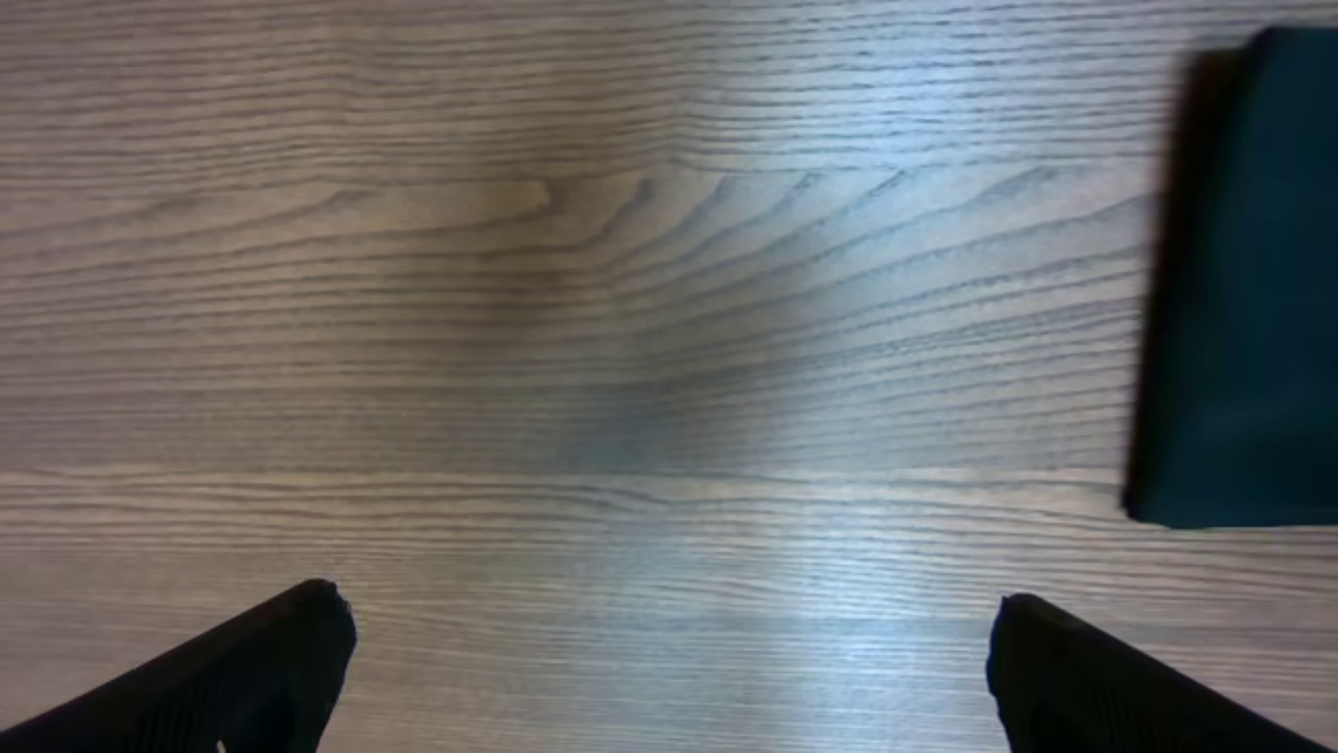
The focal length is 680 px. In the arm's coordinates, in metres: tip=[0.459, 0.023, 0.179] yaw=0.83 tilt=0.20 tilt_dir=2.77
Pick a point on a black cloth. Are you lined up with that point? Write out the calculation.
Black cloth: pixel (1238, 415)
Spot straight below the gripper: (703, 340)
Error right in the image ≈ 0.209 m
Error up in the image ≈ -0.024 m
Image right, in the arm's axes = (cos(yaw), sin(yaw)) = (cos(0.83), sin(0.83)) = (0.675, 0.738)
Image up, in the arm's axes = (-sin(yaw), cos(yaw)) = (-0.738, 0.675)
Move = error right · image right + error up · image up = 0.209 · (0.675, 0.738) + (-0.024) · (-0.738, 0.675) = (0.159, 0.138) m
New position = tip + move = (0.459, 0.023) + (0.159, 0.138) = (0.618, 0.161) m
Distance to move = √(0.159² + 0.138²) = 0.211 m
Lined up (within 0.02 m)? 0.211 ≥ 0.02, so no
